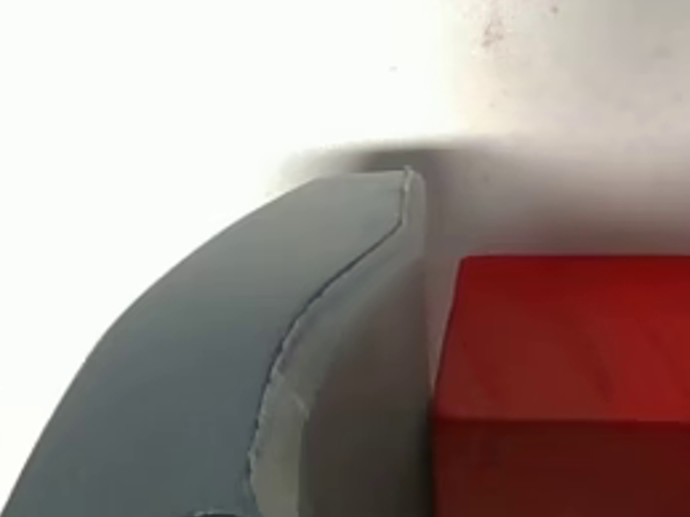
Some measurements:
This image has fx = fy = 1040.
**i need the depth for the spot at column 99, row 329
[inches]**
Approximately 6.8 inches.

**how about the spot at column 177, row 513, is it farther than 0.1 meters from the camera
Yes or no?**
No.

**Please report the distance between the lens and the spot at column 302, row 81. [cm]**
About 14.4 centimeters from the camera.

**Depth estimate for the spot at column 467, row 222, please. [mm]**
I'd say 150 millimeters.

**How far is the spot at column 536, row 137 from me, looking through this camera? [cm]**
Roughly 14.2 centimeters from the viewpoint.

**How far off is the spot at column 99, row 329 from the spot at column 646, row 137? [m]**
About 0.092 meters apart.

